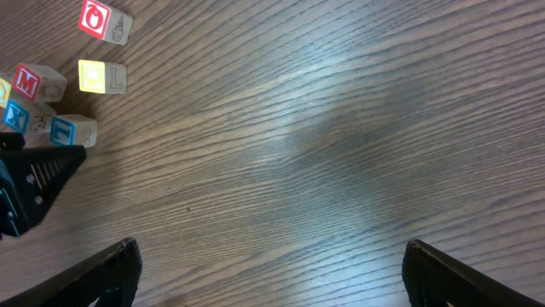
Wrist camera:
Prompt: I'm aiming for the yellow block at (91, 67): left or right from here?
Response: left

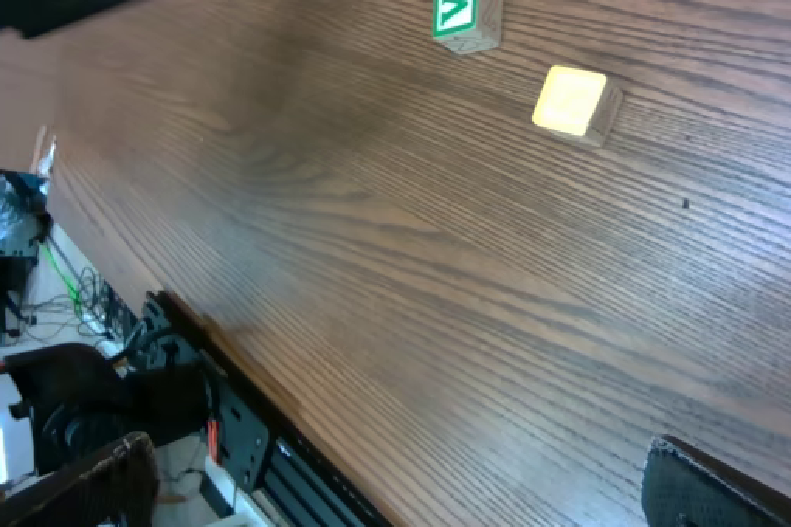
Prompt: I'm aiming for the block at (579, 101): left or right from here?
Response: right

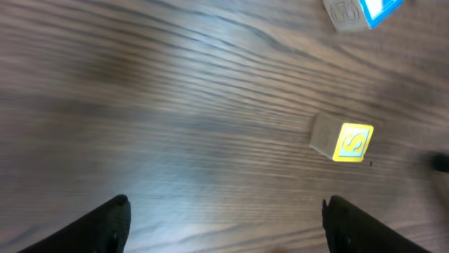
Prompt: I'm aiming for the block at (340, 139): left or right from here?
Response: right

